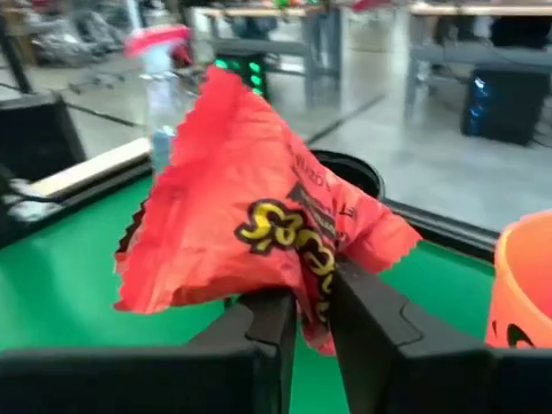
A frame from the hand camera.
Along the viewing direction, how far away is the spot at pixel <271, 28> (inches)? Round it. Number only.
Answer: 141
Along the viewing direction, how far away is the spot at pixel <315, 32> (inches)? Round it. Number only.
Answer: 127
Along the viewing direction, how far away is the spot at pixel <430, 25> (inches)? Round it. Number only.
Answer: 115
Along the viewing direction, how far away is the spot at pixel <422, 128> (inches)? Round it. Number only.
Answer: 106
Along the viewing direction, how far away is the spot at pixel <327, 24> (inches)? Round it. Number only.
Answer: 136
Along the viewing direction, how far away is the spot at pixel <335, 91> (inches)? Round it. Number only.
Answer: 138
